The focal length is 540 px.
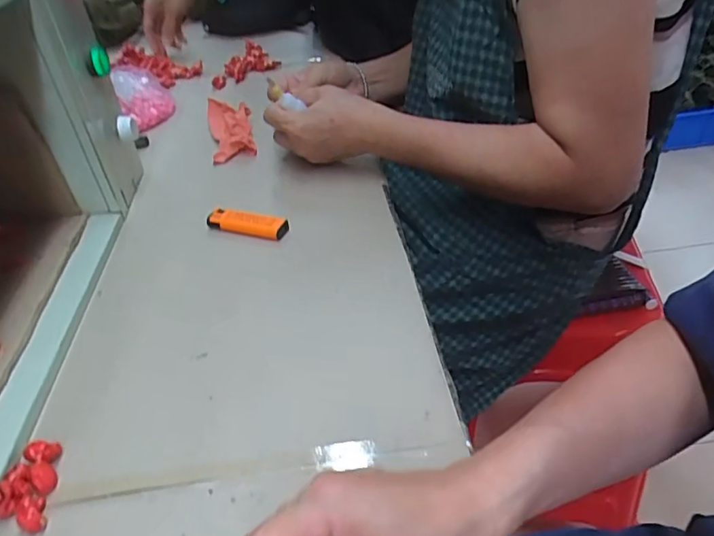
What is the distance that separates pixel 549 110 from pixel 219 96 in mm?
530

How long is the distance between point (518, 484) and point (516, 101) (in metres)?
0.404

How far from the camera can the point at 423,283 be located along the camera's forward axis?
0.663m

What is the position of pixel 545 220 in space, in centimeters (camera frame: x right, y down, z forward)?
(20.7, -5.3, 59.8)

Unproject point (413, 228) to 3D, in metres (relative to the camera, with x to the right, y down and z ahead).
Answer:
(0.067, -0.047, 0.650)

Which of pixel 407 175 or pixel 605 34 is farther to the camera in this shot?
pixel 407 175

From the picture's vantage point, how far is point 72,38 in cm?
49.1

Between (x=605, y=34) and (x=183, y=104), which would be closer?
(x=605, y=34)

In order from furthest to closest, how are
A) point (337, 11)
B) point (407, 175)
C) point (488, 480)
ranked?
point (337, 11) → point (407, 175) → point (488, 480)

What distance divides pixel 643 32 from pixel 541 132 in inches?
4.37

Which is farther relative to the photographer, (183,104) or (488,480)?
(183,104)

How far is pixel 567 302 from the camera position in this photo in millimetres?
678

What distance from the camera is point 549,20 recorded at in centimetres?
44.3

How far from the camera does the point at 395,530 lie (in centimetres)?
23.4

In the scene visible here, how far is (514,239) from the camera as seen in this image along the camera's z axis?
60.8 cm

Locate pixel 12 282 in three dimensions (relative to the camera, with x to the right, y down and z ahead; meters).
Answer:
(-0.283, 0.012, 0.447)

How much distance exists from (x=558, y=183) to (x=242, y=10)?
790 mm

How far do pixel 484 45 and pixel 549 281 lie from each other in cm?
27.6

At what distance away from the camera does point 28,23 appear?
43.7 centimetres

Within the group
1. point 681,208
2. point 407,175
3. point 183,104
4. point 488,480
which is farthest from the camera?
point 681,208

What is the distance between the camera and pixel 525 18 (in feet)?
1.504

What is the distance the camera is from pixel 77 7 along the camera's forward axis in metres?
0.498

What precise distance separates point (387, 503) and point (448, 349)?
495 mm
